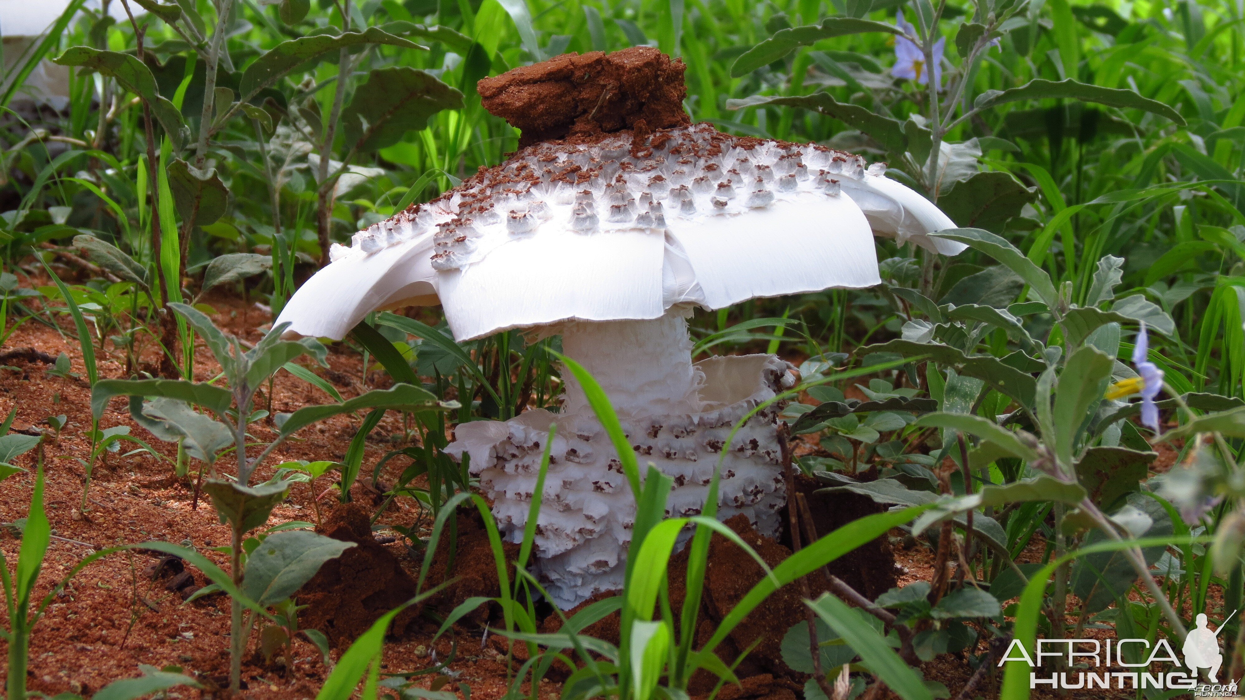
Depth of the brown soil crumb on cap at column 589, row 96 from the viewer? No need to be exact.
43 centimetres.

Depth of the small plant seedling at column 233, row 434 from the viewer? No need to be exact.
36 centimetres.

Depth of the white mushroom stem at column 655, row 432 from the viewer? No need to be exact.
41 centimetres.

Depth of pixel column 704, row 164 from the viewer? No need to be exact.
40 centimetres.

Depth of pixel column 291, row 549 from the viewer? No need to be exact.
36 centimetres.

Depth of pixel column 792, row 215 from the viewer? No need to be exact.
37 centimetres.

If I'm looking through this camera, how far away is pixel column 648, row 186? No need to be exact.
38 centimetres.

